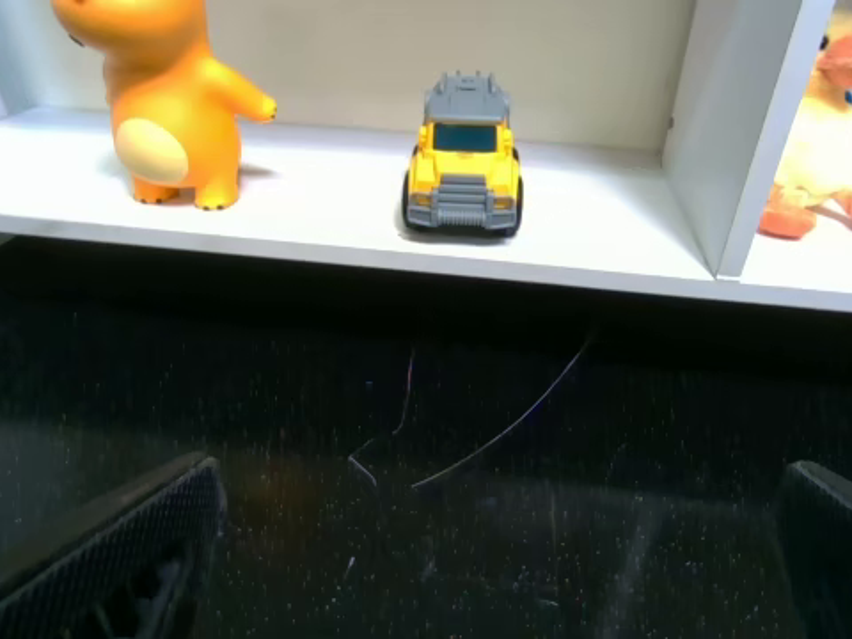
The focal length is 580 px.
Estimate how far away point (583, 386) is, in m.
0.359
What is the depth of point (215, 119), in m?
0.310
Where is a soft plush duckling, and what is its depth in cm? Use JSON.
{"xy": [820, 165], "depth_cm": 33.2}
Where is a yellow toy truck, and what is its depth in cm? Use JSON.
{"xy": [462, 178], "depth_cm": 28.6}
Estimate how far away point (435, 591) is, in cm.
24.5
